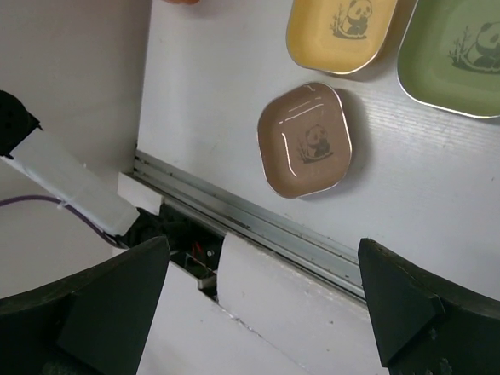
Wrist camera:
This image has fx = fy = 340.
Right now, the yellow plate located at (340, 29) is 15.2 inches from the gripper tips.
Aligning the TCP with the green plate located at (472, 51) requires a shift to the right.
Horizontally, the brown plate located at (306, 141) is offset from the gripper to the right.
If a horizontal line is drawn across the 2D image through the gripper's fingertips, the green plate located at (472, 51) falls above it.
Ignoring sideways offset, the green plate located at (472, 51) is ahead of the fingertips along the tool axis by 10.3 inches.
